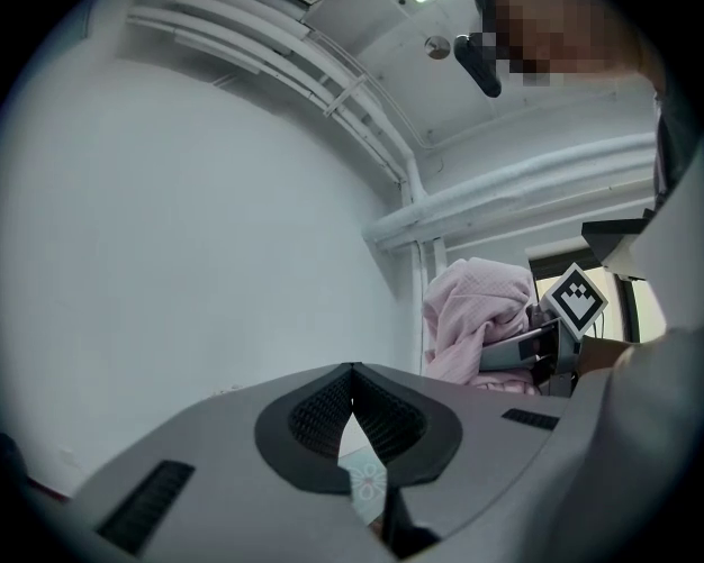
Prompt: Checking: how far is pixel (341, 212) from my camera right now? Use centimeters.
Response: Approximately 121.2 cm.

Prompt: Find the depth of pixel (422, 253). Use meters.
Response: About 1.279 m.

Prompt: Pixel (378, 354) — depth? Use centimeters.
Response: 124.8 cm or so.

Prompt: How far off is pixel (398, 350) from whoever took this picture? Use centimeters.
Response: It's about 142.0 cm away.

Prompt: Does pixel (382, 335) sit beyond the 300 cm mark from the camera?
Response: No.

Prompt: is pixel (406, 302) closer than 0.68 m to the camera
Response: No.

